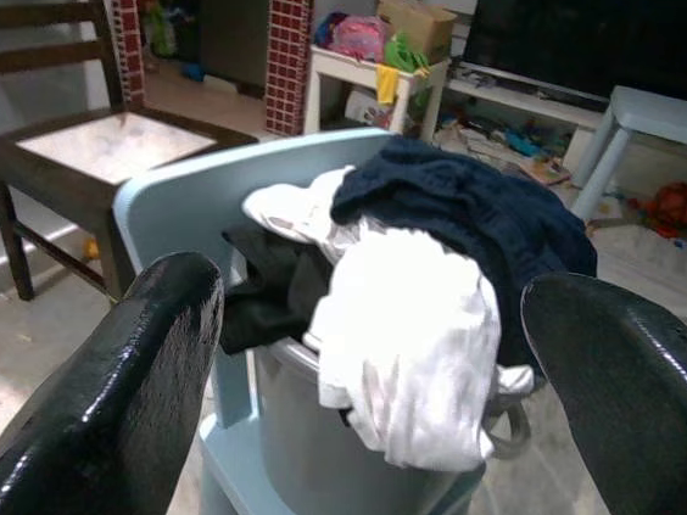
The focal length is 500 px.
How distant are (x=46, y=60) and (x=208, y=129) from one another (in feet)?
1.196

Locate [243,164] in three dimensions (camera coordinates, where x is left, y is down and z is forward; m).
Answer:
(0.113, -0.104, 0.554)

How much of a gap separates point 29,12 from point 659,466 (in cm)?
130.9

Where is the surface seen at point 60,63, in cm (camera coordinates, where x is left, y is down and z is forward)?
(63.7, -43.5, 110.5)

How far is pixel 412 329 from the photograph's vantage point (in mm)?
361

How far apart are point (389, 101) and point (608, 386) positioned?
6.960ft

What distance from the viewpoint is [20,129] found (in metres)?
1.052

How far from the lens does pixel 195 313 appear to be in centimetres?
8.2

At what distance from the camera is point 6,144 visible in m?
0.984

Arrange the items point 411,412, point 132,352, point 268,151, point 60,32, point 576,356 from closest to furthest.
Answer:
point 132,352 → point 576,356 → point 411,412 → point 268,151 → point 60,32

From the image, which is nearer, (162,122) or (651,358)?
(651,358)

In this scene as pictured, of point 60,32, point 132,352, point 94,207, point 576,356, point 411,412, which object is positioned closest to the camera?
point 132,352

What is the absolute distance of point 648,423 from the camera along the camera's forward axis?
6.7 cm

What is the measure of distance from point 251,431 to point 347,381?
1.251 ft

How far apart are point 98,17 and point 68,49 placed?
4.42 inches

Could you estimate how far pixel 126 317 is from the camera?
7.0 cm

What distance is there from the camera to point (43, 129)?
106.5 centimetres

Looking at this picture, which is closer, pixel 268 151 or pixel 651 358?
pixel 651 358

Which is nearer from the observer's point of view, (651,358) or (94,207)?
(651,358)

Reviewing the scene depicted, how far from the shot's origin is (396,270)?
404 millimetres

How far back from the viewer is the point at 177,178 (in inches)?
20.02

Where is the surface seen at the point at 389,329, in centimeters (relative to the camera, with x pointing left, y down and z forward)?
(-3.3, 5.3, 36.2)

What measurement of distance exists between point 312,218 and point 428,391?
0.231 m
